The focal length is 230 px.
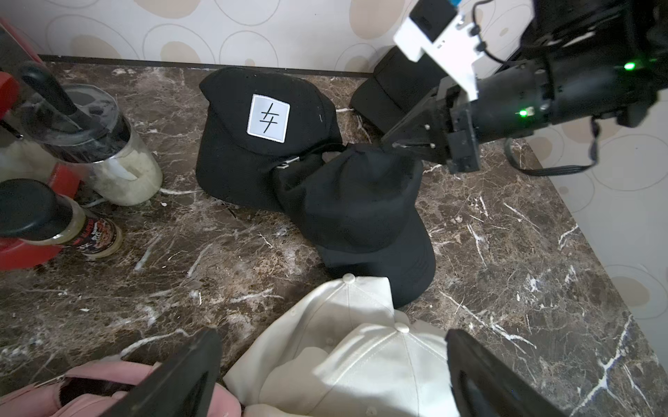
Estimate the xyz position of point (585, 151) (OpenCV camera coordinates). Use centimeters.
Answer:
(56.8, -11.8, 52.1)

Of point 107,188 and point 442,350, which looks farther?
point 107,188

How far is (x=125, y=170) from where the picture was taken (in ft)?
0.77

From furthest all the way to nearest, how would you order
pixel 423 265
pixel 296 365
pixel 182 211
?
pixel 423 265
pixel 182 211
pixel 296 365

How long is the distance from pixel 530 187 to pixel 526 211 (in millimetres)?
68

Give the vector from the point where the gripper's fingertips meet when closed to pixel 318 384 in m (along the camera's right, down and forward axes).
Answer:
(-0.011, 0.090, 0.101)

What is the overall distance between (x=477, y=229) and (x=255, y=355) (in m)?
0.39

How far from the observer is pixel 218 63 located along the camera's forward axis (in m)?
0.42

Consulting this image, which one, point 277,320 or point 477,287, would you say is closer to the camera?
point 277,320

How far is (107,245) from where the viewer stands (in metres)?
0.24

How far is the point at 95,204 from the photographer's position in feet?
0.88

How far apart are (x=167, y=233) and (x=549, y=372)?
0.56 meters

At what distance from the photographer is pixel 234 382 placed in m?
0.23

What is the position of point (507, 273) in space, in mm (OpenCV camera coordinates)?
(298, 104, 394)

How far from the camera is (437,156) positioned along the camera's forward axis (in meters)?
0.25

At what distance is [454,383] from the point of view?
0.09 meters

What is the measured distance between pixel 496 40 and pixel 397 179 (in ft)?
1.75

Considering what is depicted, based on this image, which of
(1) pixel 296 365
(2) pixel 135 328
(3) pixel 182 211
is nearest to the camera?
(1) pixel 296 365

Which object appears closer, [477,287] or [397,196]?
[397,196]

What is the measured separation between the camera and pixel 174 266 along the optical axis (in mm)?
267

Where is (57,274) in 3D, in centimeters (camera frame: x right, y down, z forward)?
(-27.9, 6.4, 23.7)

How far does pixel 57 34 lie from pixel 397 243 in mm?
543

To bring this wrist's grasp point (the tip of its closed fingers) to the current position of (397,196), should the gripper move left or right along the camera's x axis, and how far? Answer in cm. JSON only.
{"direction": "right", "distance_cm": 7.6}

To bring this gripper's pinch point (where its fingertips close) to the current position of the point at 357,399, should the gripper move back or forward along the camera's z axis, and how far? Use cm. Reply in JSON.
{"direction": "forward", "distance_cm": 9.1}

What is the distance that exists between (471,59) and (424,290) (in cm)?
26.2

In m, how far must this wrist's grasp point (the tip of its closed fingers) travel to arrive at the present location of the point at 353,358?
0.13

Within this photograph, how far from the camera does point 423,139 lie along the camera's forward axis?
0.25m
